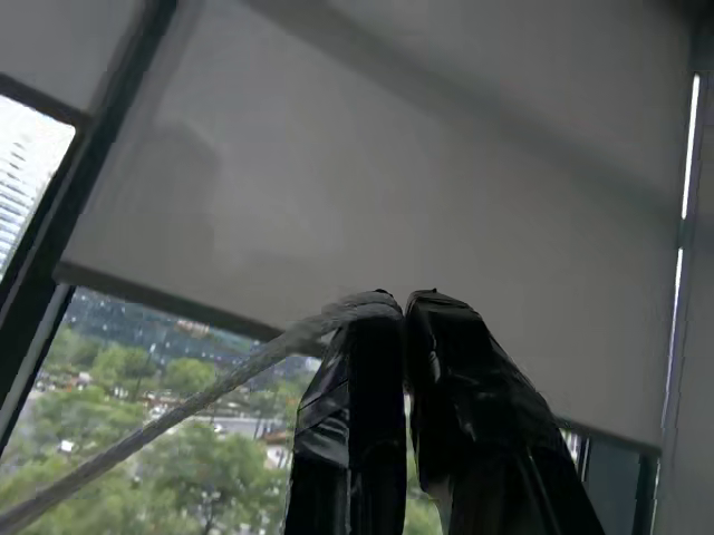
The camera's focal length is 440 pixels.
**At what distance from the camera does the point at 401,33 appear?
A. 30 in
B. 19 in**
A.

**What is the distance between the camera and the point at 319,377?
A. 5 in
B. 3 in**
B.

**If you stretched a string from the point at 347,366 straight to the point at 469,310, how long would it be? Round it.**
1 in

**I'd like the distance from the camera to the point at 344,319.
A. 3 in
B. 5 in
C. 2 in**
A.

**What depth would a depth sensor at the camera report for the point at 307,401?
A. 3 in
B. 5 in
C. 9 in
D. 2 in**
A.

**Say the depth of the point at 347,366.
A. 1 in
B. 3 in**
B.

